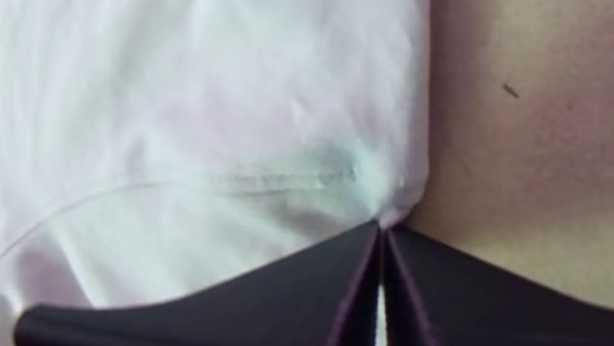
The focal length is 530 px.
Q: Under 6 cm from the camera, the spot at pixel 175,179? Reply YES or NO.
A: NO.
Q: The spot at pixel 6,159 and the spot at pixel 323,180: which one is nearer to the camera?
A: Weighing the spot at pixel 6,159 against the spot at pixel 323,180 for camera distance, the nearer is the spot at pixel 323,180.
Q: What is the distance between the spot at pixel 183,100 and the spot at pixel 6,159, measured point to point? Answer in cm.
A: The 3D distance between the spot at pixel 183,100 and the spot at pixel 6,159 comes to 9.1 cm.
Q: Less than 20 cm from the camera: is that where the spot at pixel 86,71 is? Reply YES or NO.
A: YES.
